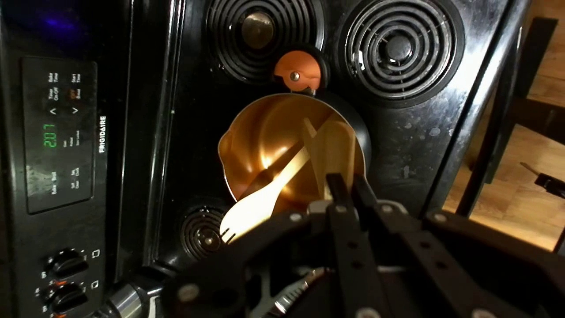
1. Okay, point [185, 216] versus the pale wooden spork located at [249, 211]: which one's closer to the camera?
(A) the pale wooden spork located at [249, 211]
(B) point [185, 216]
(A) the pale wooden spork located at [249, 211]
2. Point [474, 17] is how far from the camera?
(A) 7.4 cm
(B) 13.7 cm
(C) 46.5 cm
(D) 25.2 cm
(C) 46.5 cm
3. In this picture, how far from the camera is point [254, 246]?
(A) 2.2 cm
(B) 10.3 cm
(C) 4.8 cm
(B) 10.3 cm
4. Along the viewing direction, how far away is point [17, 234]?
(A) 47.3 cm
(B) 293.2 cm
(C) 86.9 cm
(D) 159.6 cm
(A) 47.3 cm
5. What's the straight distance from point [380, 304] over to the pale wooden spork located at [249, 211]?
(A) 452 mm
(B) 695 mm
(A) 452 mm
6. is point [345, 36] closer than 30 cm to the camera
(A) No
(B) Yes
(A) No
